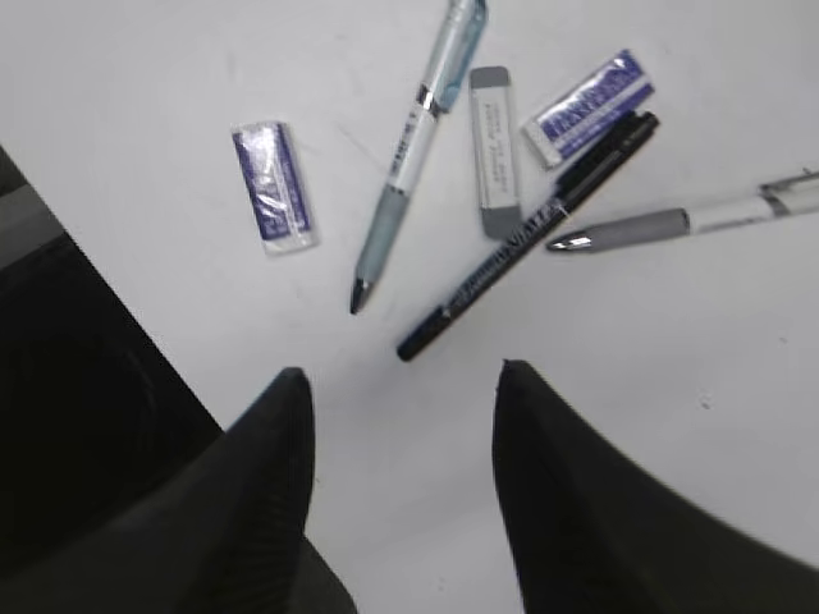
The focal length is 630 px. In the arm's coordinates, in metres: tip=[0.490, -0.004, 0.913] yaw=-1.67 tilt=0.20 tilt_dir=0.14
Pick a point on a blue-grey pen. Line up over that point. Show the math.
Blue-grey pen: pixel (416, 142)
Going straight down, the gripper lands at: (416, 269)
Error right in the image ≈ 0.000 m
Error up in the image ≈ 0.051 m
Image right, in the arm's axes = (cos(yaw), sin(yaw)) = (cos(-1.67), sin(-1.67)) = (-0.099, -0.995)
Image up, in the arm's axes = (-sin(yaw), cos(yaw)) = (0.995, -0.099)
Move = error right · image right + error up · image up = 0.000 · (-0.099, -0.995) + 0.051 · (0.995, -0.099) = (0.051, -0.005) m
Target = tip + move = (0.490, -0.004) + (0.051, -0.005) = (0.541, -0.009) m
Length of the move = √(0.051² + (-0.005)²) = 0.051 m
Lined up before moving (within 0.02 m)? 0.051 ≥ 0.02, so no
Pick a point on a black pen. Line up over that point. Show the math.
Black pen: pixel (531, 236)
Going straight down, the gripper lands at: (416, 269)
Error right in the image ≈ 0.046 m
Error up in the image ≈ 0.016 m
Image right, in the arm's axes = (cos(yaw), sin(yaw)) = (cos(-1.67), sin(-1.67)) = (-0.099, -0.995)
Image up, in the arm's axes = (-sin(yaw), cos(yaw)) = (0.995, -0.099)
Move = error right · image right + error up · image up = 0.046 · (-0.099, -0.995) + 0.016 · (0.995, -0.099) = (0.011, -0.047) m
Target = tip + move = (0.490, -0.004) + (0.011, -0.047) = (0.501, -0.051) m
Length of the move = √(0.011² + (-0.047)²) = 0.048 m
Lined up before moving (within 0.02 m)? 0.048 ≥ 0.02, so no
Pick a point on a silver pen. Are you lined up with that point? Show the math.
Silver pen: pixel (691, 221)
Going straight down, the gripper lands at: (416, 269)
Error right in the image ≈ 0.108 m
Error up in the image ≈ 0.021 m
Image right, in the arm's axes = (cos(yaw), sin(yaw)) = (cos(-1.67), sin(-1.67)) = (-0.099, -0.995)
Image up, in the arm's axes = (-sin(yaw), cos(yaw)) = (0.995, -0.099)
Move = error right · image right + error up · image up = 0.108 · (-0.099, -0.995) + 0.021 · (0.995, -0.099) = (0.010, -0.110) m
Target = tip + move = (0.490, -0.004) + (0.010, -0.110) = (0.500, -0.114) m
Length of the move = √(0.010² + (-0.110)²) = 0.110 m
Lined up (within 0.02 m)? 0.110 ≥ 0.02, so no
